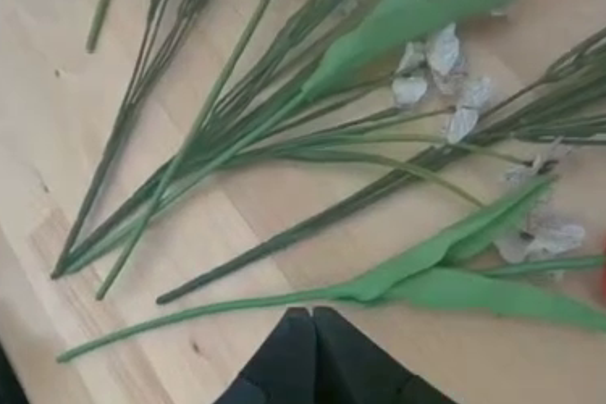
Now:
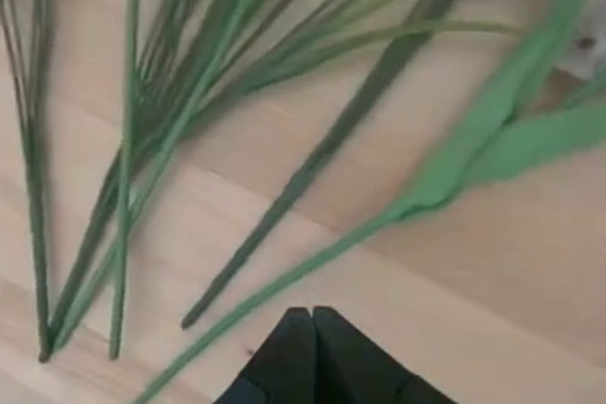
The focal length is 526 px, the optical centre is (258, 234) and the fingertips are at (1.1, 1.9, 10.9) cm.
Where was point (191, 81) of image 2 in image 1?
[246, 131]
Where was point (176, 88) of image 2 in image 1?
[235, 131]
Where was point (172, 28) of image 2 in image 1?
[251, 89]
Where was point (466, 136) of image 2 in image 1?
[407, 261]
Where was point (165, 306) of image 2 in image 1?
[152, 280]
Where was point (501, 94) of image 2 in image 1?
[442, 243]
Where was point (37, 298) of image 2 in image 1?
[72, 231]
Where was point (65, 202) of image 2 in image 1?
[122, 175]
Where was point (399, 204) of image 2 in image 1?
[343, 288]
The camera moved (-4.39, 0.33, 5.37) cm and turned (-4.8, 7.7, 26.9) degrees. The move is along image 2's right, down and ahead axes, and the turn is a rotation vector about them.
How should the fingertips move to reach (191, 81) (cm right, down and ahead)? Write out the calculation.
In image 1: (246, 131)
Lens distortion: small
Without the rotation = (246, 131) rotated by (4.8, -7.7, -26.9) degrees = (118, 118)
Disparity in x = 118 - 191 = -73 px
Pixels from centre = 118 - 258 = -140 px
Depth = (focal length * move right - pixels from centre * move ahead) / disparity = (526 * (-4.39) - (-140) * 5.37) / (-73) = (-2309.14 - (-751.8)) / (-73) = -1557.34 / (-73) = 21.3 cm
Right of the camera = (x - centre x) * depth / focal length = (191 - 258) * 21.3 / 526 = -2.7 cm
Down from the camera = (y - centre y) * depth / focal length = (81 - 234) * 21.3 / 526 = -6.2 cm
Offset = (right, down, depth) - fingertips = (-2.7, -6.2, 21.3) - (1.1, 1.9, 10.9) = (-3.8, -8.1, 10.4) cm
Between the fingers? no
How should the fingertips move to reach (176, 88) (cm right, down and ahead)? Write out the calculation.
In image 1: (235, 131)
Lens distortion: small
Without the rotation = (235, 131) rotated by (4.8, -7.7, -26.9) degrees = (108, 123)
Disparity in x = 108 - 176 = -68 px
Pixels from centre = 108 - 258 = -150 px
Depth = (focal length * move right - pixels from centre * move ahead) / disparity = (526 * (-4.39) - (-150) * 5.37) / (-68) = (-2309.14 - (-805.5)) / (-68) = -1503.64 / (-68) = 22.1 cm
Right of the camera = (x - centre x) * depth / focal length = (176 - 258) * 22.1 / 526 = -3.4 cm
Down from the camera = (y - centre y) * depth / focal length = (88 - 234) * 22.1 / 526 = -6.1 cm
Offset = (right, down, depth) - fingertips = (-3.4, -6.1, 22.1) - (1.1, 1.9, 10.9) = (-4.5, -8.0, 11.2) cm
Between the fingers? no
